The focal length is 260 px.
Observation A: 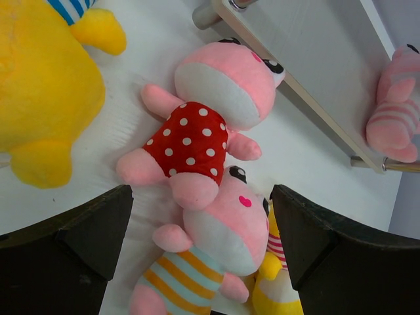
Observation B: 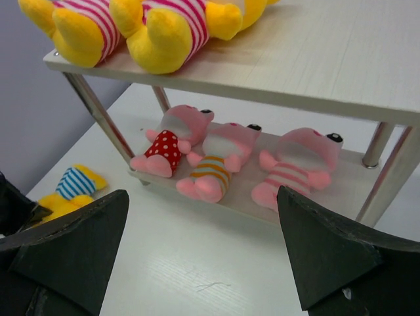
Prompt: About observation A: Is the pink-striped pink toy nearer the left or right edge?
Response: Right.

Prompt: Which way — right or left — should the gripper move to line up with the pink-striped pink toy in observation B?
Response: Right.

